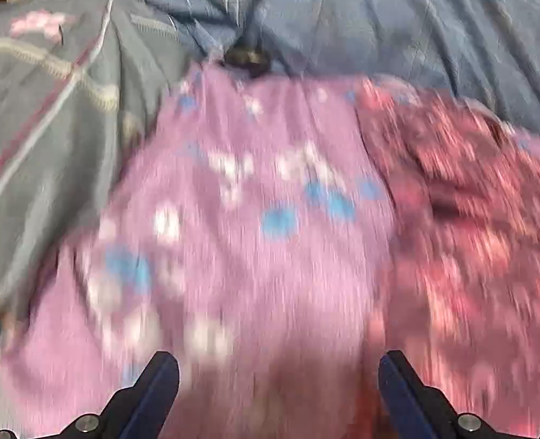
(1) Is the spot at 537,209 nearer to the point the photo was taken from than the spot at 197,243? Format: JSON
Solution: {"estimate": false}
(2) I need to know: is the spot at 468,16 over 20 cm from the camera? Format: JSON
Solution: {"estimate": true}
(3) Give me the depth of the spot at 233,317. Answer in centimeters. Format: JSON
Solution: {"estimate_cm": 17.5}
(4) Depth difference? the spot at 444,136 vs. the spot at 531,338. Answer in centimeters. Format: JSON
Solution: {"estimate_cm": 16.9}
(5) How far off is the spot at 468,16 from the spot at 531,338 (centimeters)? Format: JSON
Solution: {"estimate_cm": 45.4}
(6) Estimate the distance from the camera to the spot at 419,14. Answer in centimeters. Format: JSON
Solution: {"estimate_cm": 37.3}
